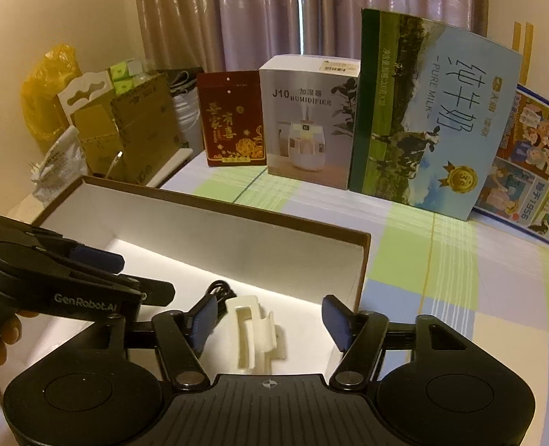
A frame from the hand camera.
In terms of distance to the camera, which is greater: the spot at pixel column 138, row 204 or the spot at pixel column 144, row 145?
=> the spot at pixel column 144, row 145
depth from camera for the spot at pixel column 359, row 34
=> 92.3 cm
The spot at pixel column 439, row 187 — depth?
=> 33.6 cm
